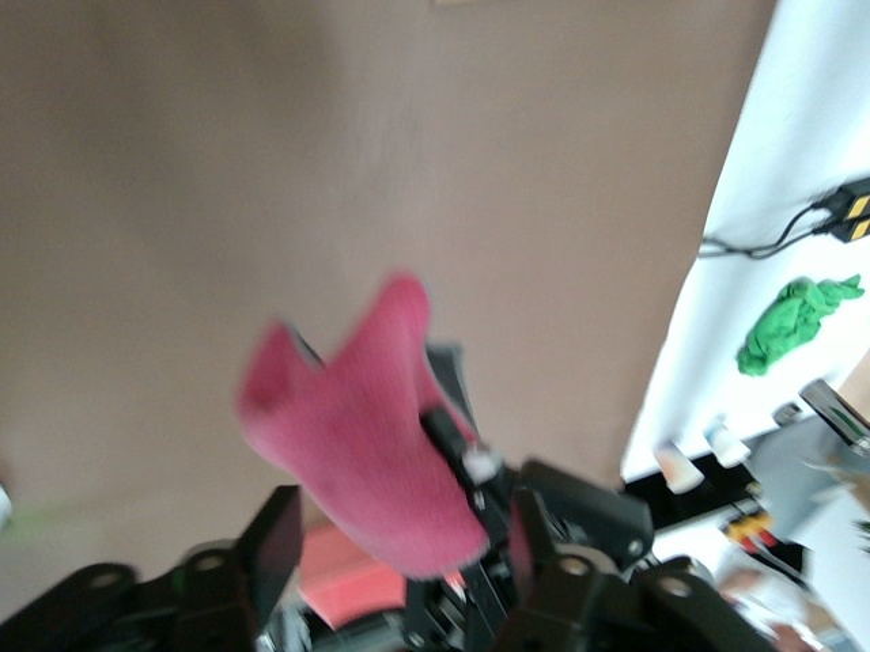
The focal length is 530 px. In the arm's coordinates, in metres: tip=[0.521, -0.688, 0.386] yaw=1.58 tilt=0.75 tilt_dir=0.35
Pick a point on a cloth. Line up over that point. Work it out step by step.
Cloth: pixel (366, 443)
Spot straight below the gripper: (357, 360)
Offset right in the image ≈ -0.004 m
Offset up in the image ≈ -0.022 m
Image right, in the arm's axes = (cos(yaw), sin(yaw)) = (cos(1.58), sin(1.58)) = (-0.009, 1.000)
Image up, in the arm's axes = (-sin(yaw), cos(yaw)) = (-1.000, -0.009)
Move = offset right · image right + offset up · image up = -0.004 · (-0.009, 1.000) + (-0.022) · (-1.000, -0.009) = (0.022, -0.004) m
Goal = tip + move = (0.521, -0.688) + (0.022, -0.004) = (0.543, -0.692) m
Length of the move = √(0.022² + (-0.004)²) = 0.022 m
Lined up already (within 0.02 m)? 0.022 ≥ 0.02, so no
